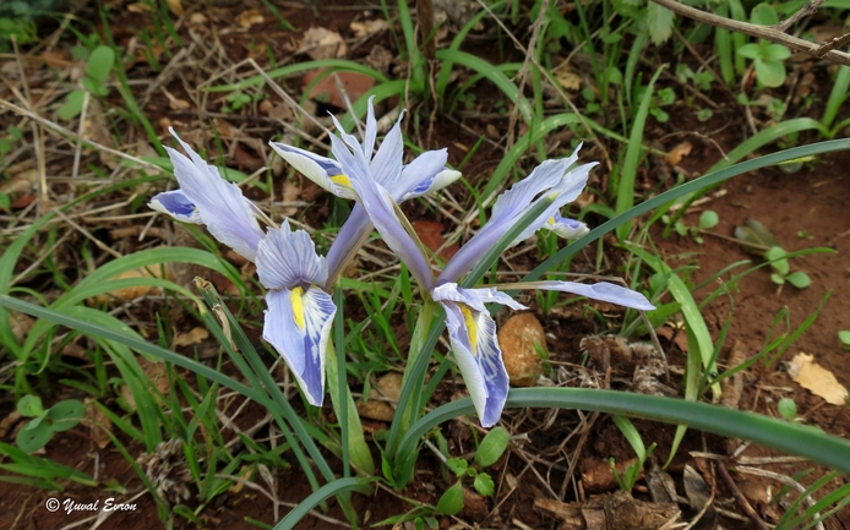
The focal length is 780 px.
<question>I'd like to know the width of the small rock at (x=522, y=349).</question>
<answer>1.5 centimetres</answer>
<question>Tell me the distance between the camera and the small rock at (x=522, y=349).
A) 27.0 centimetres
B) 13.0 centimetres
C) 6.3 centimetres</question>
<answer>A) 27.0 centimetres</answer>
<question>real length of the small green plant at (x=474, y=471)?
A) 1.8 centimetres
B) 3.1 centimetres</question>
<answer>B) 3.1 centimetres</answer>
